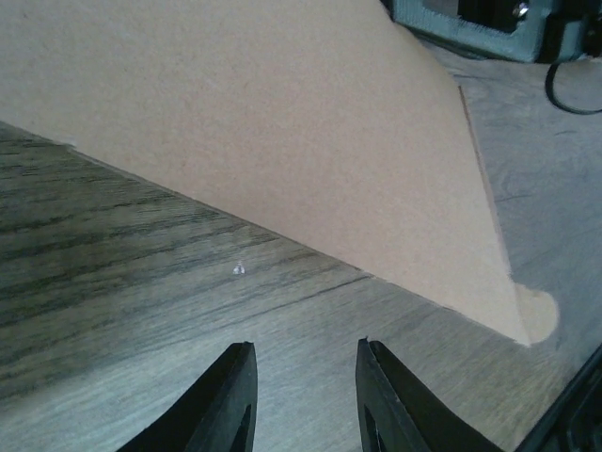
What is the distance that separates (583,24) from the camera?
177 mm

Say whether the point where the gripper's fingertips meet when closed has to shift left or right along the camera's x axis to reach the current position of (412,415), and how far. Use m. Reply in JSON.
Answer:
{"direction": "right", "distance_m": 0.016}

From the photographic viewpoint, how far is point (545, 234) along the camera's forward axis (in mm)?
358

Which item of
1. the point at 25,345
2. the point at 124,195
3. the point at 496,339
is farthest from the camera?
the point at 496,339

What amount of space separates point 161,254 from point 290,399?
90mm

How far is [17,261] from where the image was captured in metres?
0.116

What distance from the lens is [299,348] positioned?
0.177 m

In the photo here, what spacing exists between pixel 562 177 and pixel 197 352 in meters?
0.421

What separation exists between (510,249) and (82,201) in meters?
0.315

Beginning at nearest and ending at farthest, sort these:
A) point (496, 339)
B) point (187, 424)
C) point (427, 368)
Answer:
point (187, 424) < point (427, 368) < point (496, 339)

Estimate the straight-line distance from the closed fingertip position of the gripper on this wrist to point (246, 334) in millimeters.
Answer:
72

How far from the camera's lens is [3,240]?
0.114 metres

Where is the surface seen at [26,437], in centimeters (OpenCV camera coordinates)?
(-8.7, 6.5, 11.4)

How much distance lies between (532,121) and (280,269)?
32.7 cm

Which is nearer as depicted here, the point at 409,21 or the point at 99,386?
the point at 99,386

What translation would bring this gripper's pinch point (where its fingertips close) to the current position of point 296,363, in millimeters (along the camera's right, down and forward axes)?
(-4, 29, 80)

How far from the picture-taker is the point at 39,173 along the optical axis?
12.1 centimetres

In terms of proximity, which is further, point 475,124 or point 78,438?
point 475,124

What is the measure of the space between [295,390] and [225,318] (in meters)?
0.052

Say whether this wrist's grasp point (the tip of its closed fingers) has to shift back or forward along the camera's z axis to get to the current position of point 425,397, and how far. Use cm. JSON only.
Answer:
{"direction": "back", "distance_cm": 3.3}

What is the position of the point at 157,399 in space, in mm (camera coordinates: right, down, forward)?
(-55, 64, 137)

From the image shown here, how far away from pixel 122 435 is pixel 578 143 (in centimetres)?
52.6

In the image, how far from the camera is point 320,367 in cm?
18.4

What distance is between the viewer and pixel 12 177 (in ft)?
0.383

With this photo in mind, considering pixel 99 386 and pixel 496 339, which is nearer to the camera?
pixel 99 386

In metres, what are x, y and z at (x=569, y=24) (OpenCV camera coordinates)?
(0.128, -0.098, 0.176)

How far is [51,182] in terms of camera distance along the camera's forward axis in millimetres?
123
